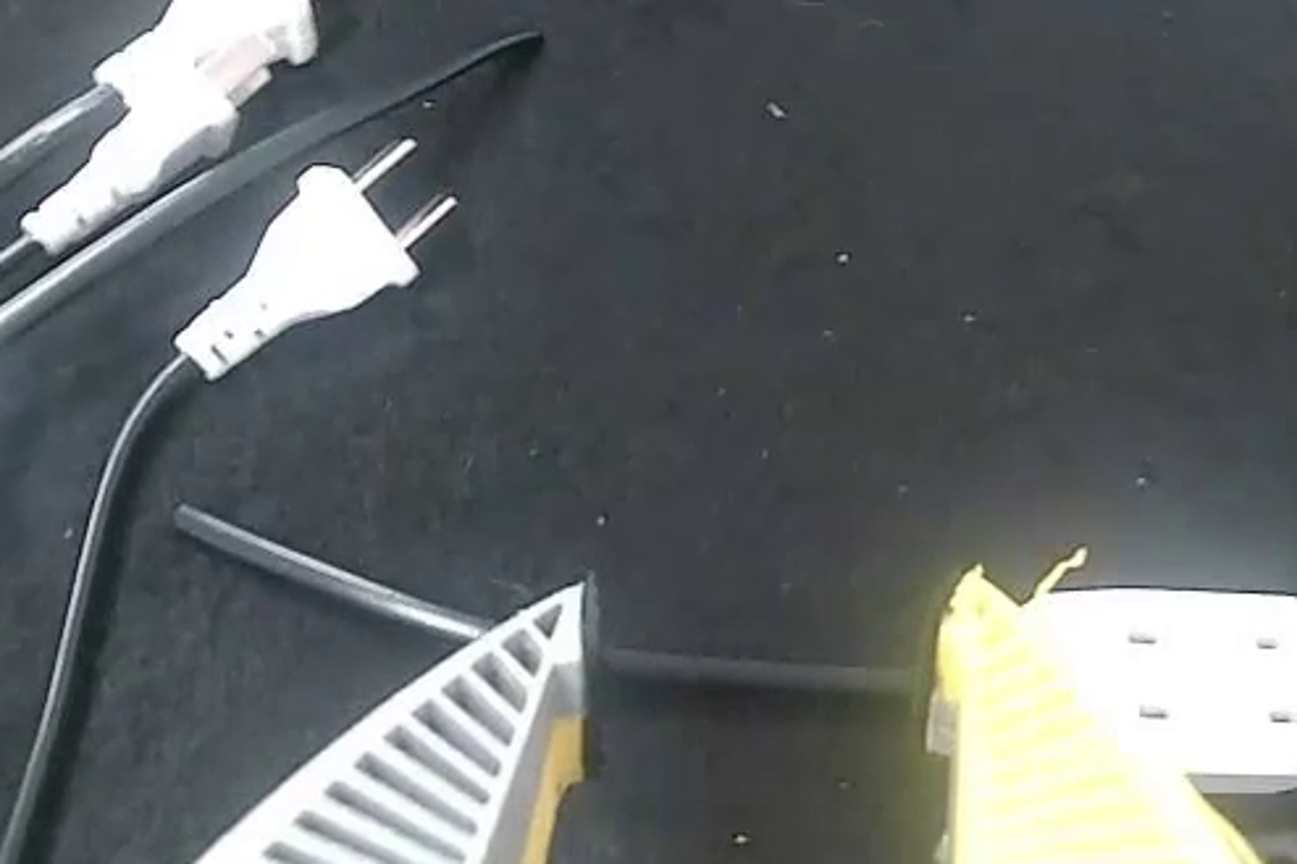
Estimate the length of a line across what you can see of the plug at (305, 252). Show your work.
True size ~ 2.0 cm
Edge pixels: (284, 209), (335, 312)
Size in the image = sqrt((335 - 284)**2 + (312 - 209)**2) = 115 px
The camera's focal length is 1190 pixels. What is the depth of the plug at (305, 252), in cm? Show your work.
Depth = focal length * true size / size in the image = 1190 * 2.0 / 115 = 20.7 cm
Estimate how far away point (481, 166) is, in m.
0.249
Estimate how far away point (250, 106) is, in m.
0.247
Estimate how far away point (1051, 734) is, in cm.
10.1
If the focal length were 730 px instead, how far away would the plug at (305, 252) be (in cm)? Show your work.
Depth = focal length * true size / size in the image = 730 * 2.0 / 115 = 12.7 cm
